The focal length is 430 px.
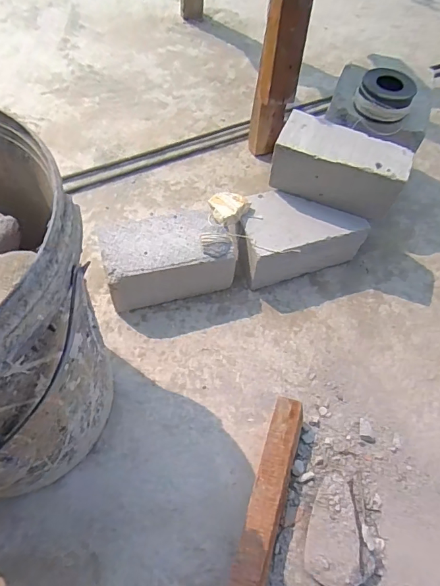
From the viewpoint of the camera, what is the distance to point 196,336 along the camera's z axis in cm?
69.2

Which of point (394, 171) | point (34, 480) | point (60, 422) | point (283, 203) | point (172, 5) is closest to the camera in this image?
point (60, 422)

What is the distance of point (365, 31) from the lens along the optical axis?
1.222 metres

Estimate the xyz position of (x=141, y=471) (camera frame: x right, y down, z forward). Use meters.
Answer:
(-0.104, 0.237, 0.579)

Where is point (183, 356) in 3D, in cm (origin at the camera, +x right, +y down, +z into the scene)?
(-5.7, 9.8, 67.3)

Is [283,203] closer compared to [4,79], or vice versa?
[283,203]

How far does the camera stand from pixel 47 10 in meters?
1.189

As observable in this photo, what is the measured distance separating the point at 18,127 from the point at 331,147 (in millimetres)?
442

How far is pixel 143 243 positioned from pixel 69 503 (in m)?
0.363

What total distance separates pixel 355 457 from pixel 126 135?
0.765 m

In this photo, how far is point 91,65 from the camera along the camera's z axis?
3.496 ft

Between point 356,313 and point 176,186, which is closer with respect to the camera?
point 356,313

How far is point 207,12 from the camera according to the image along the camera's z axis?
1227 mm

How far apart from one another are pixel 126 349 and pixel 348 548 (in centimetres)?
39.9

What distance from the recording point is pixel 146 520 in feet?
1.799

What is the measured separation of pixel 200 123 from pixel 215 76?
0.185 meters

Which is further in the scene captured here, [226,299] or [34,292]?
[226,299]

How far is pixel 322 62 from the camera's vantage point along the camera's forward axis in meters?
1.133

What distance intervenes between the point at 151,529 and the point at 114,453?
0.107 m

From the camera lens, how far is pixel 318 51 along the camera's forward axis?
115.3 centimetres

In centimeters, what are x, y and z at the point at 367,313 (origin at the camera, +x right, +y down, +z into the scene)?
(24.9, 3.5, 73.5)

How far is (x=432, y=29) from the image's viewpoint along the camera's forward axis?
124.7 centimetres

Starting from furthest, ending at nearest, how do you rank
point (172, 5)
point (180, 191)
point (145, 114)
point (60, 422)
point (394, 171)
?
point (172, 5)
point (145, 114)
point (180, 191)
point (394, 171)
point (60, 422)
